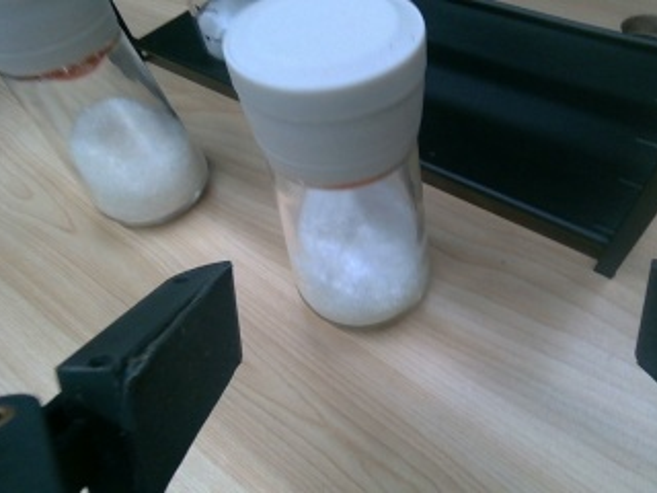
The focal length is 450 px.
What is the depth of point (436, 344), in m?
0.213
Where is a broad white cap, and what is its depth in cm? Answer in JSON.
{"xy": [325, 58], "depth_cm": 11.4}
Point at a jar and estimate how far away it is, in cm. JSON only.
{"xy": [56, 48], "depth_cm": 16.8}
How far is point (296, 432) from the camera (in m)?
0.192
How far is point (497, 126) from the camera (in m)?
0.283
